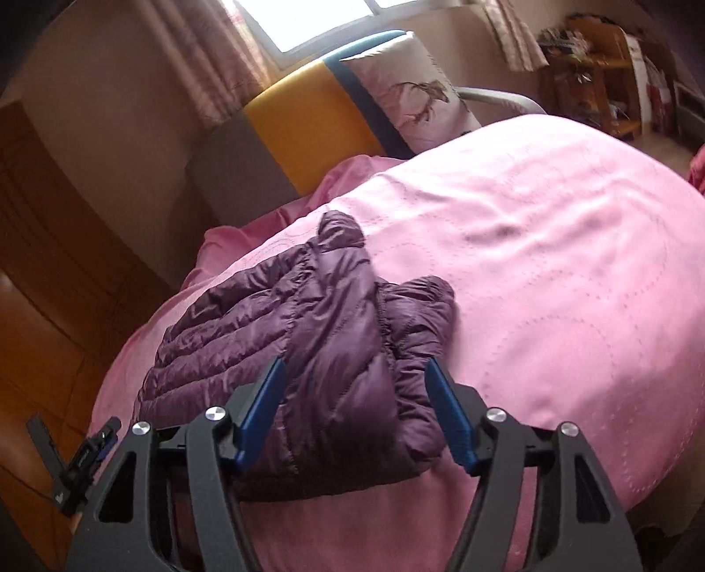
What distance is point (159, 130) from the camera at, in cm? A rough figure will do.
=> Roughly 92 cm.
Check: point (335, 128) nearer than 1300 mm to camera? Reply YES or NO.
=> YES
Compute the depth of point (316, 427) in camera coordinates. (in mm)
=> 149 mm or so.
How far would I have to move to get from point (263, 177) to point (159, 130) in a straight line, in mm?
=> Straight line: 719 mm.
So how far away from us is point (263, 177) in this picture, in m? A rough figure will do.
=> 0.99 m or so.
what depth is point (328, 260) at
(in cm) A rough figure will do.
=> Approximately 26 cm.
